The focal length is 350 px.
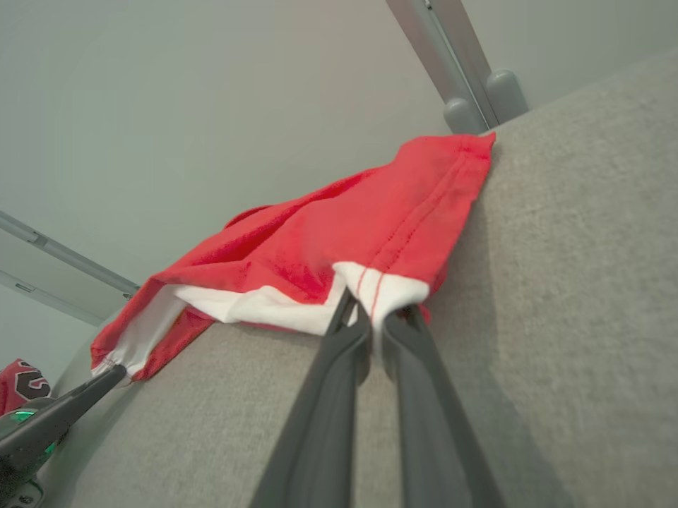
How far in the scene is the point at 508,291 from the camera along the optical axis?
0.103 meters

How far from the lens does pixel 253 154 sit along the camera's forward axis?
0.580 m

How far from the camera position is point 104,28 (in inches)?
17.64

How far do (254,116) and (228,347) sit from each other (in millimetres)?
413

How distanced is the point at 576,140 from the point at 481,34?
366 mm

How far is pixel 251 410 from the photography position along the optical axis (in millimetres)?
157

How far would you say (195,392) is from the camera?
0.202 meters

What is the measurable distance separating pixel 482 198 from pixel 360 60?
1.249 feet

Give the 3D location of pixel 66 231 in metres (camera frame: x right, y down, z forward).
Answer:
(-0.618, -0.050, 0.815)

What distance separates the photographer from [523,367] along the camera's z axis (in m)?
0.088

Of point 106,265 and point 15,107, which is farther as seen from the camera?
point 106,265

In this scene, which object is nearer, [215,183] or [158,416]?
[158,416]

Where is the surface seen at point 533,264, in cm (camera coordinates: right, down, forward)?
(6.0, 0.3, 10.3)

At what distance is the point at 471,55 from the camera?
0.418 m

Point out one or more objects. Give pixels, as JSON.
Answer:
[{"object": "garment", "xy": [337, 240]}]

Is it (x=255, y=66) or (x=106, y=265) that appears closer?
(x=255, y=66)

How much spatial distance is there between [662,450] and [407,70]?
471 millimetres

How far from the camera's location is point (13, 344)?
2.507ft
